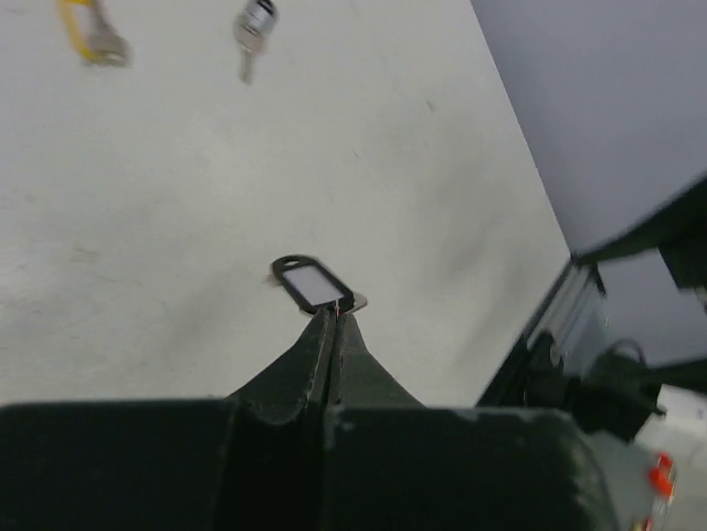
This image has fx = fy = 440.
Operator: Please identify which of the spot at [388, 247] and the spot at [646, 306] is nearest the camera. Tell me briefly.
Robot: The spot at [388, 247].
Operator: Tell me how far into the scene the spot at [601, 303] sits, measured from the camera. Tell me briefly.
Robot: 76.0 centimetres, roughly.
Operator: Looking at this photo, what's the depth of the spot at [524, 387]? Tell me briefly.
Robot: Its depth is about 56.0 centimetres.
